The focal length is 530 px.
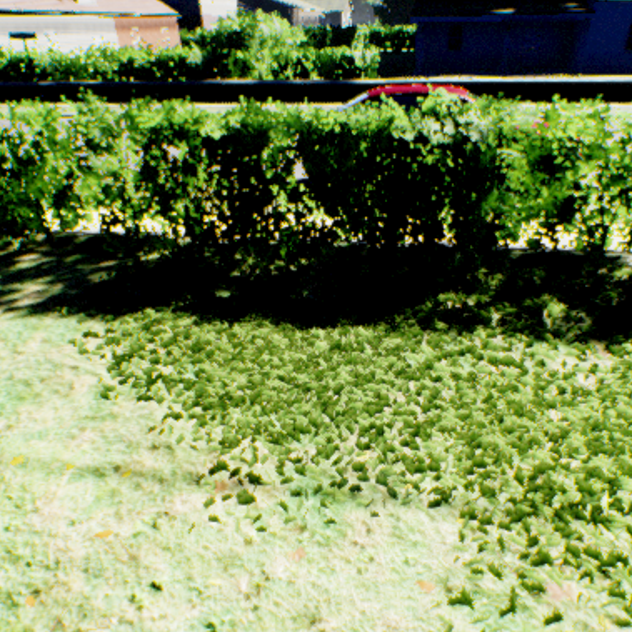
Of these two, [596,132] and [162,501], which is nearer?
[162,501]

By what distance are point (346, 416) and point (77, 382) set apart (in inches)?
96.4

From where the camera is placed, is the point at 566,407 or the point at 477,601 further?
the point at 566,407

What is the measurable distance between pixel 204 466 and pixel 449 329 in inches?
111

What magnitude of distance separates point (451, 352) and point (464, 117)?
2508 millimetres

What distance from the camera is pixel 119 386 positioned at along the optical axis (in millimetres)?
4742

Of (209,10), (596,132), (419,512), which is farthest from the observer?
(209,10)

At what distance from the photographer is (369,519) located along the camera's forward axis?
10.5 feet

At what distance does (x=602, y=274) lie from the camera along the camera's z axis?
6250mm

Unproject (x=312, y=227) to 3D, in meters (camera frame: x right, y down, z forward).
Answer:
(-0.01, -1.03, 6.71)

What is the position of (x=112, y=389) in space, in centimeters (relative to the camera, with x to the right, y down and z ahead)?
(-172, 66, 466)

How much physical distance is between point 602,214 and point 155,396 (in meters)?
5.40

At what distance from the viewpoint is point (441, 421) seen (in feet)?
12.8

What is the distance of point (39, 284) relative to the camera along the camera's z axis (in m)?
6.91

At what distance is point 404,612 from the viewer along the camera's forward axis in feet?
8.53

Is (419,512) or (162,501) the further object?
(162,501)

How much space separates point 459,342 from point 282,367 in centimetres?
172

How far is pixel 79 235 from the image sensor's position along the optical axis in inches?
323

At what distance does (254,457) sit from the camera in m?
3.71

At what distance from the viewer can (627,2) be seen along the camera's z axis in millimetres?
30243

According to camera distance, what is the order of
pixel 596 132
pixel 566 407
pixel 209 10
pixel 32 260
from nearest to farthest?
pixel 566 407 < pixel 596 132 < pixel 32 260 < pixel 209 10

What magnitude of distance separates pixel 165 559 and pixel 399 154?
4.59 meters

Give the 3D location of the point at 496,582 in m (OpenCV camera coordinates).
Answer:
(0.99, 1.47, 2.71)
